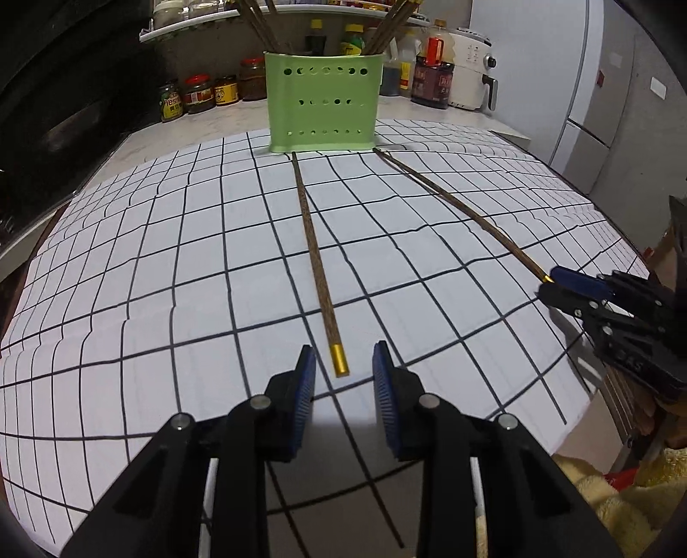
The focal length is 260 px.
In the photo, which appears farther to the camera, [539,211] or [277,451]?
[539,211]

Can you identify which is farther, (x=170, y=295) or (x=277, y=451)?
(x=170, y=295)

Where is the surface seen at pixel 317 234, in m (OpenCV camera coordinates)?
(-0.019, -0.041, 0.192)

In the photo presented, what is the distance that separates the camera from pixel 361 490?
0.091 meters

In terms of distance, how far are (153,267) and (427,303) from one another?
19.8 cm

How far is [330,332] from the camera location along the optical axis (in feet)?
0.462

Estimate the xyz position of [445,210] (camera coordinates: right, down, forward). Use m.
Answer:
(0.096, -0.074, 0.225)

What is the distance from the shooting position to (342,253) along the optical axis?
180 millimetres

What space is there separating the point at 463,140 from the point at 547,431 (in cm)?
46.1

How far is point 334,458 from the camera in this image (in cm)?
10.1

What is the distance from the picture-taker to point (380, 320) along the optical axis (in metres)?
0.148

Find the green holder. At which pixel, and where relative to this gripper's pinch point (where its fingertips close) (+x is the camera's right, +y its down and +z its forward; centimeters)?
[322, 107], offset (-2.4, -24.8, 12.7)

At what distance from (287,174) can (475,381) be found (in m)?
0.247

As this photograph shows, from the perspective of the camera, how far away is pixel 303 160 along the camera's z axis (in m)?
0.274

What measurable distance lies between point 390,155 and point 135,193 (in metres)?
0.323

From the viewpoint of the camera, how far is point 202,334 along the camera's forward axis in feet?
0.436

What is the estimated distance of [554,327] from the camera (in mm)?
148

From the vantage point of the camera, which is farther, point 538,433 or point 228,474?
point 538,433
